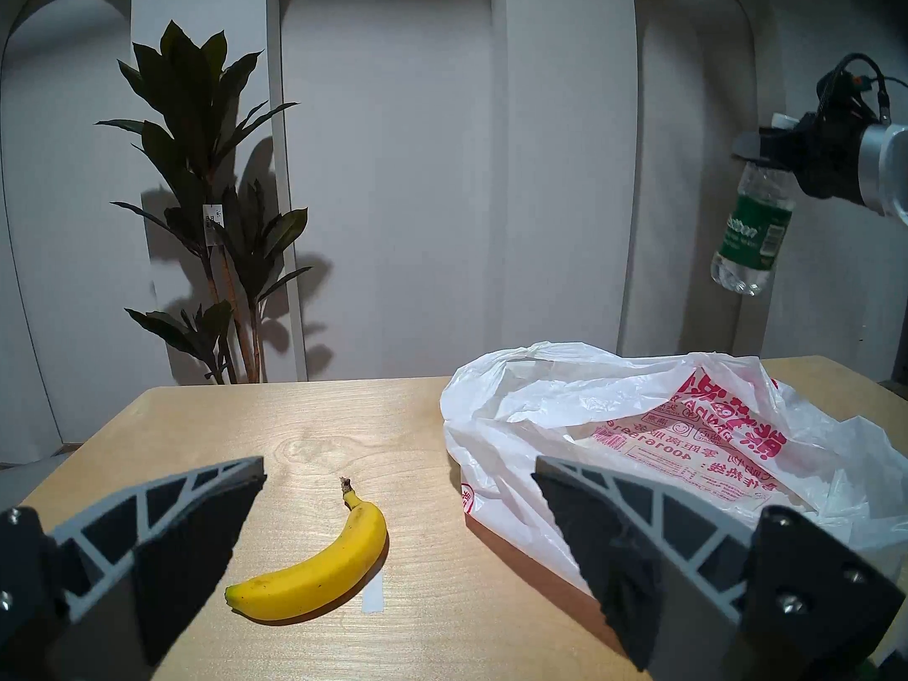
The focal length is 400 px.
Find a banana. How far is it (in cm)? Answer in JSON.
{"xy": [294, 591], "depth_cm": 24.2}
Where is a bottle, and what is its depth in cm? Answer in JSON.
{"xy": [743, 261], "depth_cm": 36.6}
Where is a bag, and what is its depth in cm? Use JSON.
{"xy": [699, 421], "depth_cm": 42.2}
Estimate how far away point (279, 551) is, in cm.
30.4
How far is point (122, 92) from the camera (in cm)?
136.4
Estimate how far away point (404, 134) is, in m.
1.508
